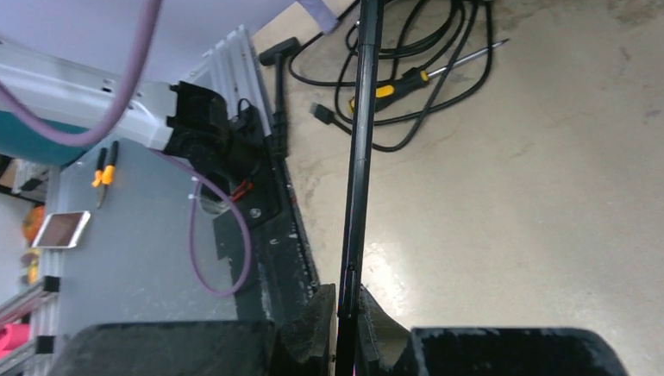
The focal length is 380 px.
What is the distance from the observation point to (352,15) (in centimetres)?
56.1

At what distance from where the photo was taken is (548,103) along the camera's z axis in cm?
37.0

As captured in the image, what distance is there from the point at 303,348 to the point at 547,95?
15.52 inches

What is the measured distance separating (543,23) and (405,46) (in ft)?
0.52

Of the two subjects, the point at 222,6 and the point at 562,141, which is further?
the point at 222,6

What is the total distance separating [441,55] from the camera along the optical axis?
0.45 meters

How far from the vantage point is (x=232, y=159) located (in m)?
0.50

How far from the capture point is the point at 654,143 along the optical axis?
0.31 meters

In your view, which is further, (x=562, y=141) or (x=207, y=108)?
(x=207, y=108)

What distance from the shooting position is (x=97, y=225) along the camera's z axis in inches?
28.32

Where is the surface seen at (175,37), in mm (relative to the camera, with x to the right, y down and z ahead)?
(-279, -269, 677)

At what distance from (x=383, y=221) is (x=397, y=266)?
55 mm

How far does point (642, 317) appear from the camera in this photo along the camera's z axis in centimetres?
27.8

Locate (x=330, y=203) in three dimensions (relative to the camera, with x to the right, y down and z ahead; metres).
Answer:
(-0.001, 0.020, 0.469)

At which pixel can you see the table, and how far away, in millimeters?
(540, 191), 347 millimeters

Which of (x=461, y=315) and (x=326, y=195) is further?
(x=326, y=195)

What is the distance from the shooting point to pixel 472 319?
0.34 metres

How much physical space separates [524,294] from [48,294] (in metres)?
0.80

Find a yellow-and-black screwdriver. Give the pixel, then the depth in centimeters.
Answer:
(410, 78), 44.8 centimeters
